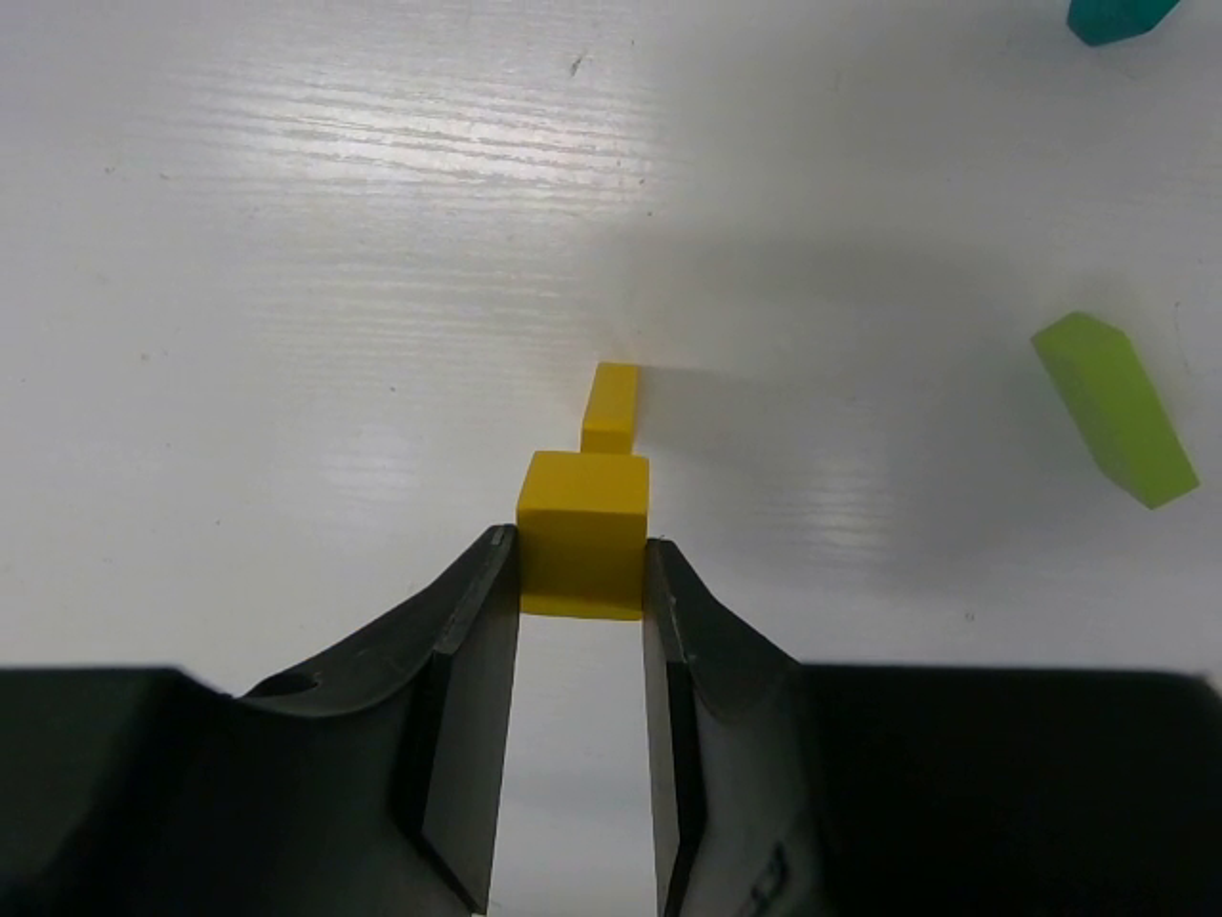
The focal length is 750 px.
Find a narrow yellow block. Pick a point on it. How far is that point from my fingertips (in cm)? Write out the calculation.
Where the fingertips would meet: at (580, 549), depth ≈ 14.9 cm
Narrow yellow block: at (583, 505), depth ≈ 14.3 cm
Ahead = object depth − fingertip depth = 14.3 − 14.9 = -0.6 cm
Right of the fingertips ≈ 0.1 cm
Down from the fingertips ≈ -0.9 cm
Straight-line distance = √(ahead² + right² + down²) = √((-0.6)² + 0.1² + (-0.9)²) = 1.1 cm
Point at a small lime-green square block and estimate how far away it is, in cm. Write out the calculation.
Pixel: (1096, 371)
Opposite edges: (1067, 315), (1166, 503)
Span in the image = √((1166 − 1067)² + (503 − 315)²) = 212 px
Real span ≈ 5.6 cm
Distance from the camera = focal length × real span ÷ span in the image = 750 × 5.6 ÷ 212 = 19.8 cm
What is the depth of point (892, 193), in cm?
19.4
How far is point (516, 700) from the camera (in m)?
0.272
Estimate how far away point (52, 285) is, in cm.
22.3
